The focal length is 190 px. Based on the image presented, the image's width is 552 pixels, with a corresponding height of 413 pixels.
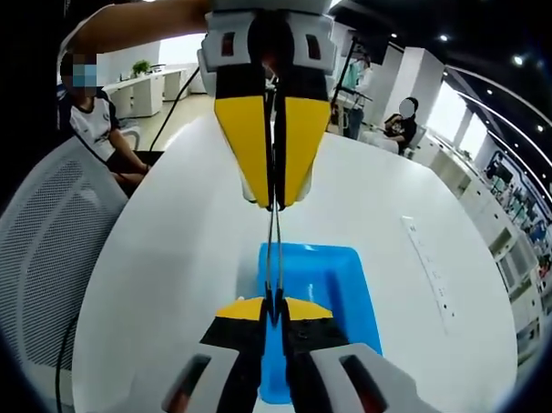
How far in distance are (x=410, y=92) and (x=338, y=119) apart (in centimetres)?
231.4

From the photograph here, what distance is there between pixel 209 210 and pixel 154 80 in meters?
3.28

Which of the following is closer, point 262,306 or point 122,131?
point 262,306

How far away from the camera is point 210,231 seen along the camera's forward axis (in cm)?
26.8

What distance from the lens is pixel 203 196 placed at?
0.32 meters

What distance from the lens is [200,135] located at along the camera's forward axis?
49.0 cm

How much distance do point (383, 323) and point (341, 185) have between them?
0.31 metres

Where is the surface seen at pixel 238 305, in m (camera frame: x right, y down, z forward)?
(-0.020, 0.052, 0.090)

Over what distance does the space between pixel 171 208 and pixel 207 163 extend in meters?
0.15

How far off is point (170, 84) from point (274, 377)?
13.935ft

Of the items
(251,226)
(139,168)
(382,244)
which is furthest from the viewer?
(139,168)

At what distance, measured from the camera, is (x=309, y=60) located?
77 millimetres

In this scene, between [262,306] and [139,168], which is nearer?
[262,306]

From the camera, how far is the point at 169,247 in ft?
0.76

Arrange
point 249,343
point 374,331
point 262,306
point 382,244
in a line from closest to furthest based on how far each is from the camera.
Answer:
point 249,343 < point 262,306 < point 374,331 < point 382,244

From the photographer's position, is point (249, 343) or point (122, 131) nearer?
point (249, 343)

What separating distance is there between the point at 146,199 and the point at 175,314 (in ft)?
0.69

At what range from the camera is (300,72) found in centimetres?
7.6

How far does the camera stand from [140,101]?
2.21 m

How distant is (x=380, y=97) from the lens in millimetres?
3236

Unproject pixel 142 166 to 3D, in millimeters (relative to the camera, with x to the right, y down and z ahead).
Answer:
(-603, -184, 708)

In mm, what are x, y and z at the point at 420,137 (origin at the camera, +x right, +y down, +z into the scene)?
(1744, -851, 1744)

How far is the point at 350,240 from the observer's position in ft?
1.01
